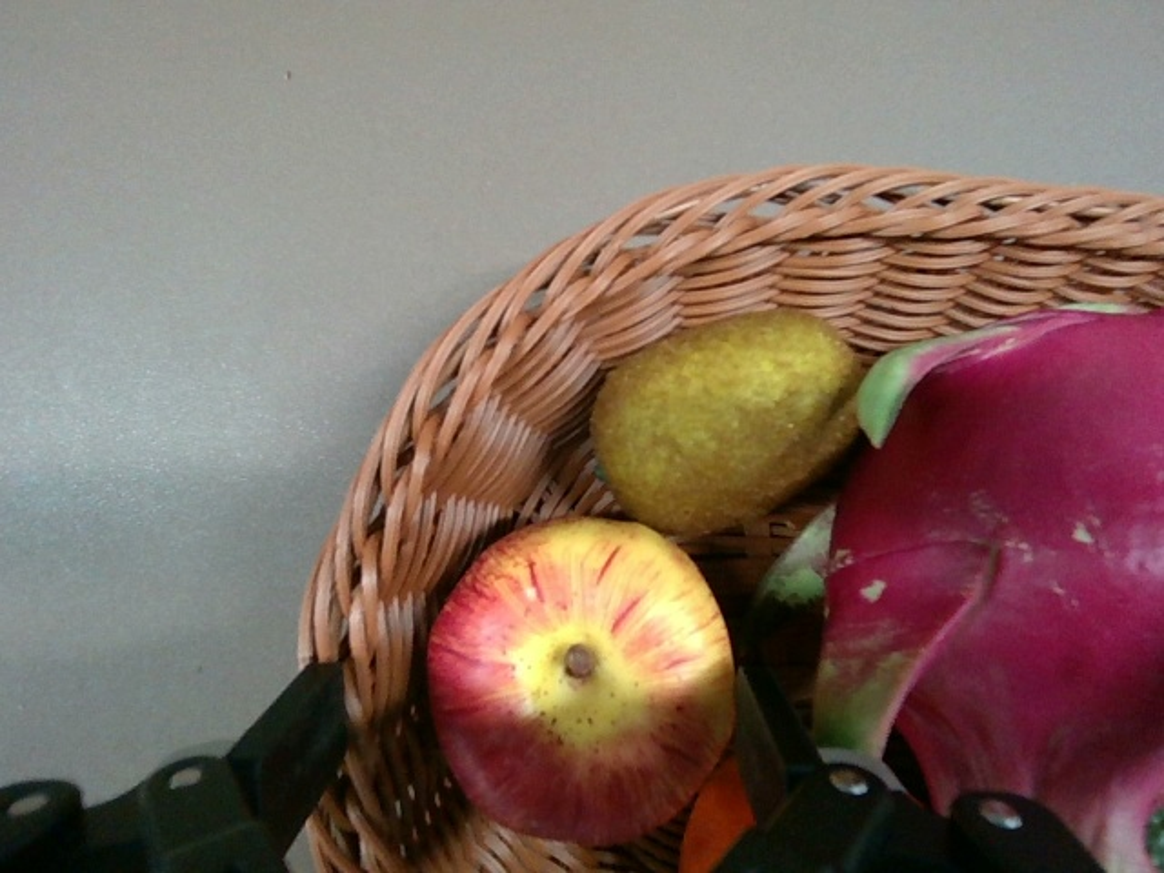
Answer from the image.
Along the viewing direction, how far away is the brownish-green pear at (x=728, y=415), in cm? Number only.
15.6
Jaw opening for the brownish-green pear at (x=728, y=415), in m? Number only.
0.066
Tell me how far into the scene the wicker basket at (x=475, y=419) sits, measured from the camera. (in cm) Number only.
15.6
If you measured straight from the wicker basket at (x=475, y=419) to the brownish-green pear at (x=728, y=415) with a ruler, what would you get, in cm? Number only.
5.6
